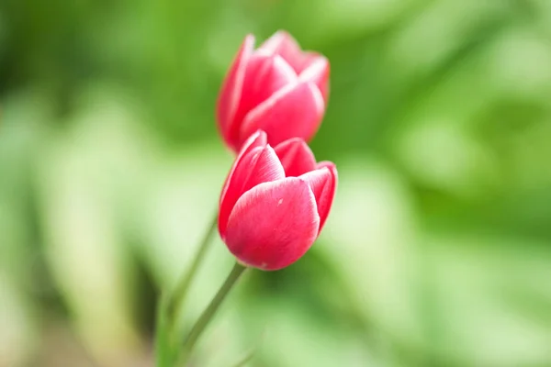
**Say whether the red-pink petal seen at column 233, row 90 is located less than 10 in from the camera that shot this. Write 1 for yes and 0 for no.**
0

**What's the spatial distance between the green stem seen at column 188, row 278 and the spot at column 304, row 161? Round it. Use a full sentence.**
The spot at column 304, row 161 lies at a distance from the green stem seen at column 188, row 278 of about 3 in.

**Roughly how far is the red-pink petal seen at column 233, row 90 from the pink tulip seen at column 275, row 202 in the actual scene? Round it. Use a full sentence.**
The segment joining the red-pink petal seen at column 233, row 90 and the pink tulip seen at column 275, row 202 has a length of 3 in.

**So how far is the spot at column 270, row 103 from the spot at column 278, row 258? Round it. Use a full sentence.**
Measured in 3D, the distance from the spot at column 270, row 103 to the spot at column 278, row 258 is 3 in.

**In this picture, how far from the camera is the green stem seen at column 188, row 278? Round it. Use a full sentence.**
The scene depth at the green stem seen at column 188, row 278 is 19 in.

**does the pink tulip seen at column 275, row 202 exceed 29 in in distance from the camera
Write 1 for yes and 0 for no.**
0

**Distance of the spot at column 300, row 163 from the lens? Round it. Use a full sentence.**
Relative to the camera, the spot at column 300, row 163 sits at a depth of 19 in.

